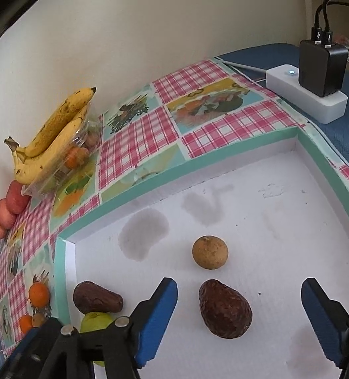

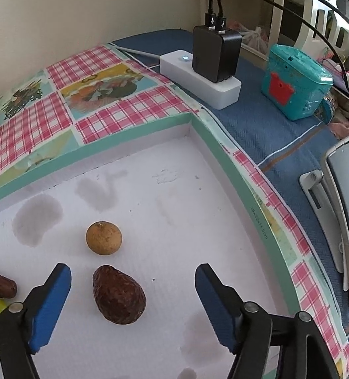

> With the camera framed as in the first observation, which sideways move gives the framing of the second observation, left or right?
right
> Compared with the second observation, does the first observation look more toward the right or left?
left
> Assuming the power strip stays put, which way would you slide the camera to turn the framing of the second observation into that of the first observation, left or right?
left
